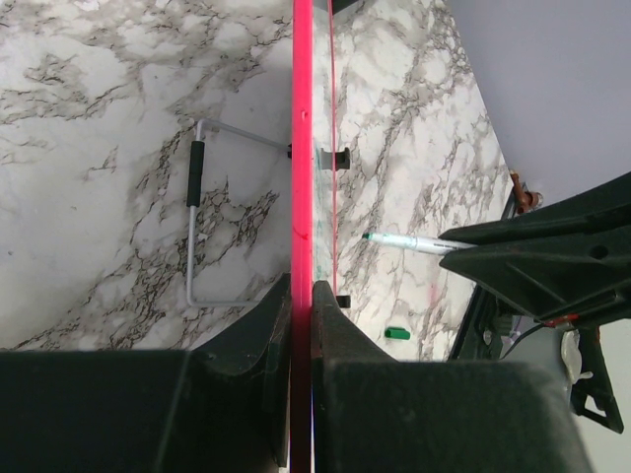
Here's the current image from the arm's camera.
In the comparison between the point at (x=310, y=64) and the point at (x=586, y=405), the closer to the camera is the point at (x=310, y=64).
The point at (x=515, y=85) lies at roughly 29.0 in from the camera.
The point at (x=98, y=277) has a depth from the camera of 10.2 in.
